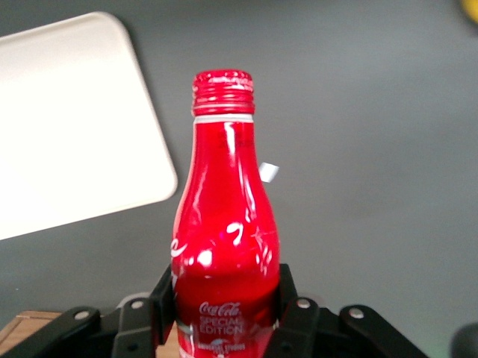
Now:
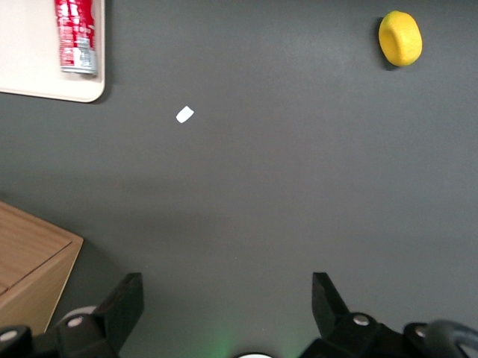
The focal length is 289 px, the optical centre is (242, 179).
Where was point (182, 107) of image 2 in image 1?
[262, 166]
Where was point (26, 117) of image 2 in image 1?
[108, 234]
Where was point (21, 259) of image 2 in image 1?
out of view
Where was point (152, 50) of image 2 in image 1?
hidden
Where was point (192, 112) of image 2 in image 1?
[275, 167]
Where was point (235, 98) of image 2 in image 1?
[319, 136]
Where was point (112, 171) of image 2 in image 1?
hidden
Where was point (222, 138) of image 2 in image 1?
[316, 181]
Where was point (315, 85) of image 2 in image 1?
[405, 87]
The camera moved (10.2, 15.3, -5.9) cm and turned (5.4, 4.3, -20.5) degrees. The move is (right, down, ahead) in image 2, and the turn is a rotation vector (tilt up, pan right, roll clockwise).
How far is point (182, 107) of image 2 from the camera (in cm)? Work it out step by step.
Match in image 1: (262, 166)
Lens distortion: small
Corrected for the turn = (262, 166) rotated by (-5.4, -4.3, 20.5) degrees = (239, 197)
Disparity in y = 197 - 107 = 90 px
Pixels from centre = 197 - 179 = 18 px
Depth = (focal length * move down - pixels from centre * move ahead) / disparity = (289 * 15.3 - 18 * (-5.9)) / 90 = (4421.7 - (-106.2)) / 90 = 4527.9 / 90 = 50.3 cm
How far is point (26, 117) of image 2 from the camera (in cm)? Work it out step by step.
Match in image 1: (108, 234)
Lens distortion: small
Corrected for the turn = (108, 234) rotated by (-5.4, -4.3, 20.5) degrees = (62, 207)
Disparity in y = 207 - 117 = 90 px
Pixels from centre = 207 - 179 = 28 px
Depth = (focal length * move down - pixels from centre * move ahead) / disparity = (289 * 15.3 - 28 * (-5.9)) / 90 = (4421.7 - (-165.2)) / 90 = 4586.9 / 90 = 51.0 cm
